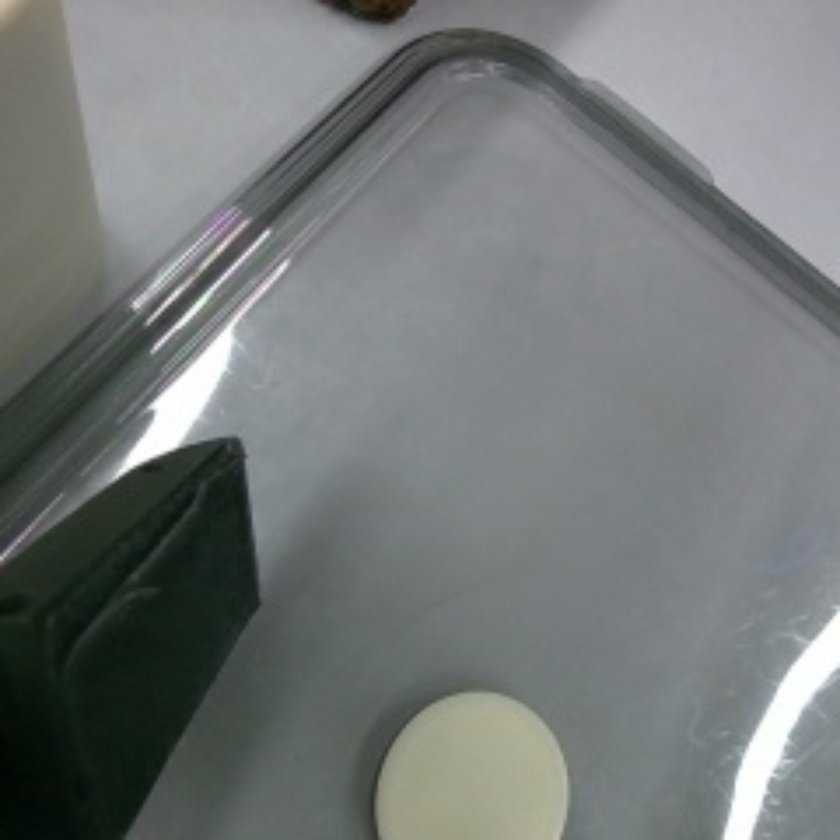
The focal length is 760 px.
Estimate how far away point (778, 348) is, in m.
0.193
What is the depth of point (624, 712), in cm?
15.2
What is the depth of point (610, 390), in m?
0.172
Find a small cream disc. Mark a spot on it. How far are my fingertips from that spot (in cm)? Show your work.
Where the fingertips would meet: pixel (587, 470), depth ≈ 11.4 cm
Small cream disc: pixel (474, 778), depth ≈ 13.4 cm
Ahead = object depth − fingertip depth = 13.4 − 11.4 = 2.0 cm
Right of the fingertips ≈ -1.8 cm
Down from the fingertips ≈ 5.6 cm
Total distance = √(ahead² + right² + down²) = √(2.0² + (-1.8)² + 5.6²) = 6.2 cm
